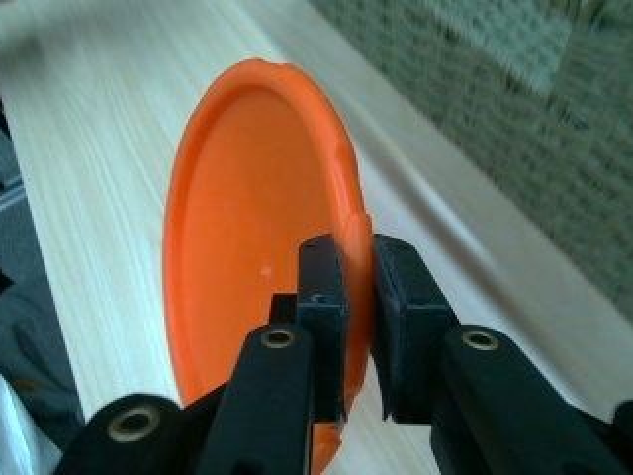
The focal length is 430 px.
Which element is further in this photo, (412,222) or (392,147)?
(392,147)

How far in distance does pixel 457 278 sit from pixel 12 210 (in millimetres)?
1433

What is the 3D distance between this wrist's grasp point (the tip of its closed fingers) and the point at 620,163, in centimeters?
11.2

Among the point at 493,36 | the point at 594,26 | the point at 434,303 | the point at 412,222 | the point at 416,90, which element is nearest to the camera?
the point at 434,303

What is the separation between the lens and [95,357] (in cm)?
23.7

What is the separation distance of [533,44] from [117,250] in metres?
0.243

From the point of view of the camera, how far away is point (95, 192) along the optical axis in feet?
0.951

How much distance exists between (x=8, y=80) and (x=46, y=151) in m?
0.108

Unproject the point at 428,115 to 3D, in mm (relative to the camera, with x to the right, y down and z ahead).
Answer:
(67, -73, 258)

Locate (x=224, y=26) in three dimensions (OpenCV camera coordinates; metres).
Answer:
(-0.073, -0.167, 0.337)

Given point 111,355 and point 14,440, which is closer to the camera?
point 111,355

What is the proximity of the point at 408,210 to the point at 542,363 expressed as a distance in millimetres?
98

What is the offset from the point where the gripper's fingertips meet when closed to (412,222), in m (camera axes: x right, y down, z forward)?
(0.045, -0.015, 0.121)

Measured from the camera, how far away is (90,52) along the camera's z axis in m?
0.360

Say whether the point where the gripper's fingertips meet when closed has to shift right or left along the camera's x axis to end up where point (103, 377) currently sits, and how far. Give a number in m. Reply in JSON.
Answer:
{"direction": "left", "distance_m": 0.123}

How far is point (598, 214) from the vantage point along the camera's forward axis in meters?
0.175

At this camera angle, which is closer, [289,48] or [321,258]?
[321,258]

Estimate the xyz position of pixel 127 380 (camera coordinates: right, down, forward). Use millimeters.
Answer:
(-101, 77, 228)

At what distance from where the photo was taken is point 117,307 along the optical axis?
0.814 ft

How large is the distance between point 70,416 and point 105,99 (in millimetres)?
243

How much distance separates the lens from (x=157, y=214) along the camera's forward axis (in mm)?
271

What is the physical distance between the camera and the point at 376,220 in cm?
23.9

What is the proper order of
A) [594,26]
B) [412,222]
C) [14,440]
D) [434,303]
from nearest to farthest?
[434,303], [594,26], [412,222], [14,440]

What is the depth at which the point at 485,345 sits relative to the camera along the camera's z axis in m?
0.068

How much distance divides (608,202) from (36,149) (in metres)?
0.363

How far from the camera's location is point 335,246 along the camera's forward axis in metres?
0.096

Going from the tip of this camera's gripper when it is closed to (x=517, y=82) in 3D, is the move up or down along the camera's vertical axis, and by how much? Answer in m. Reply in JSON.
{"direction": "up", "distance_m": 0.070}
